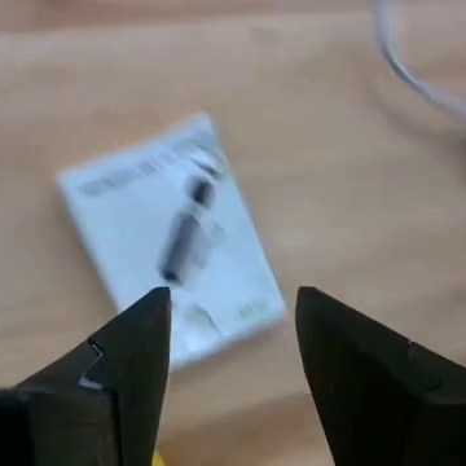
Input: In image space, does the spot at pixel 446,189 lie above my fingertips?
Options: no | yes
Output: yes
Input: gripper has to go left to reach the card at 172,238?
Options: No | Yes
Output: Yes
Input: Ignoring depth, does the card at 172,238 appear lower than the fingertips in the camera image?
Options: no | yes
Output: no
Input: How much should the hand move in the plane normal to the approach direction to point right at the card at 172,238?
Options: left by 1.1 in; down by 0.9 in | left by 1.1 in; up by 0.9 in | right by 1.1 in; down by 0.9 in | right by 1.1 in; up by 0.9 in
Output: left by 1.1 in; down by 0.9 in
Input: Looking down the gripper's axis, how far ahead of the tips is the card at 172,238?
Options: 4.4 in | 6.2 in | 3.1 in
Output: 4.4 in
